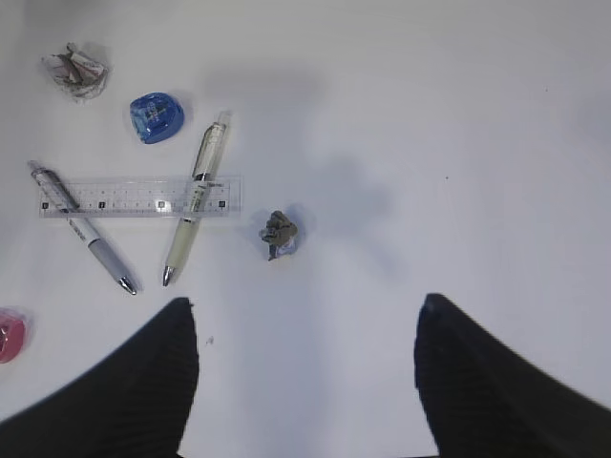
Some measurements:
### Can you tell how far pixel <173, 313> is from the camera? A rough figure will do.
About 11 centimeters.

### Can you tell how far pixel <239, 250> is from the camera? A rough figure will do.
About 38 centimeters.

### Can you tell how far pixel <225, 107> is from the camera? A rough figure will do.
About 39 centimeters.

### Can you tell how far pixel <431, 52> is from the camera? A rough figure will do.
About 38 centimeters.

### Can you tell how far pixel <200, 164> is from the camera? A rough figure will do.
About 38 centimeters.

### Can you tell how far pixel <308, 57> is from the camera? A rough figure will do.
About 39 centimeters.

